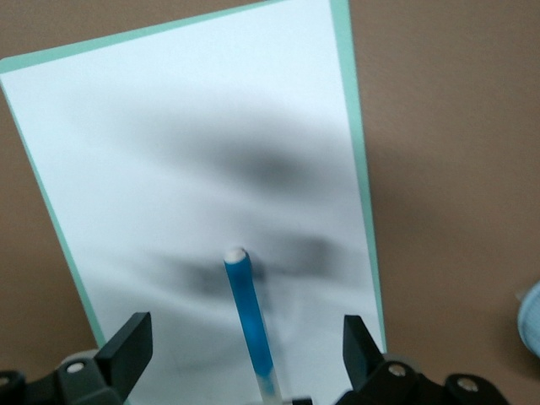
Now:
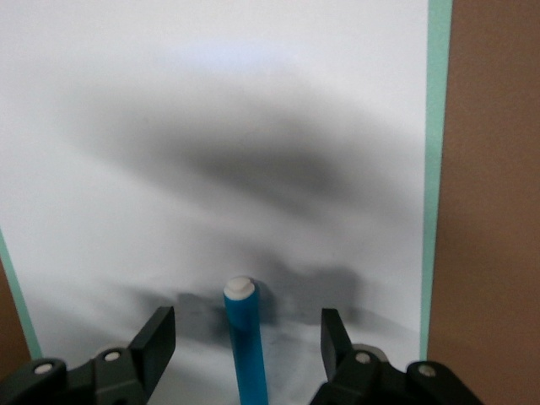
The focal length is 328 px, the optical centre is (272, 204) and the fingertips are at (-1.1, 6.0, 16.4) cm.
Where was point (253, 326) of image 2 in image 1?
[249, 287]
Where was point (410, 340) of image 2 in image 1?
[366, 286]
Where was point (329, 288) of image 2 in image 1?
[303, 250]
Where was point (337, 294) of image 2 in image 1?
[309, 254]
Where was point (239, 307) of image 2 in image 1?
[236, 270]
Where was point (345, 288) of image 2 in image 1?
[315, 251]
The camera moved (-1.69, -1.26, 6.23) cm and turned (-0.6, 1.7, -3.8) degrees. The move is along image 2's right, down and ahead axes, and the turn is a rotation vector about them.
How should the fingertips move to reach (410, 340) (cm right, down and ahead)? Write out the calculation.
Match in image 1: (366, 286)
Lens distortion: small
With the camera's turn undone = (366, 286) rotated by (0.6, -1.7, 3.8) degrees = (350, 287)
Shift in x = 350 - 410 = -60 px
Pixels from centre = 350 - 272 = 78 px
Depth = (focal length * move right - pixels from centre * move ahead) / shift = (328 * (-1.69) - 78 * 6.23) / (-60) = (-554.32 - 485.94) / (-60) = -1040.26 / (-60) = 17.3 cm
Right of the camera: about 7.4 cm
Down from the camera: about 7.3 cm
From the fingertips = (right, down, depth) - fingertips = (7.4, 7.3, 17.3) - (-1.1, 6.0, 16.4) = (8.5, 1.3, 0.9) cm
Would closing now pinch that exact spot? no
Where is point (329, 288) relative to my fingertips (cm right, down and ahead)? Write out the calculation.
Match in image 1: (303, 250)
Lens distortion: small
With the camera's turn undone = (303, 250) rotated by (0.6, -1.7, 3.8) degrees = (290, 248)
Shift in y = 248 - 288 = -40 px
Pixels from centre = 248 - 204 = 44 px
Depth = (focal length * move down - pixels from centre * move ahead) / shift = (328 * (-1.26) - 44 * 6.23) / (-40) = (-413.28 - 274.12) / (-40) = -687.4 / (-40) = 17.2 cm
Right of the camera = (x - centre x) * depth / focal length = (329 - 272) * 17.2 / 328 = 3.0 cm
Down from the camera = (y - centre y) * depth / focal length = (288 - 204) * 17.2 / 328 = 4.4 cm
From the fingertips = (right, down, depth) - fingertips = (3.0, 4.4, 17.2) - (-1.1, 6.0, 16.4) = (4.1, -1.6, 0.8) cm
Would closing now pinch that exact spot? maybe
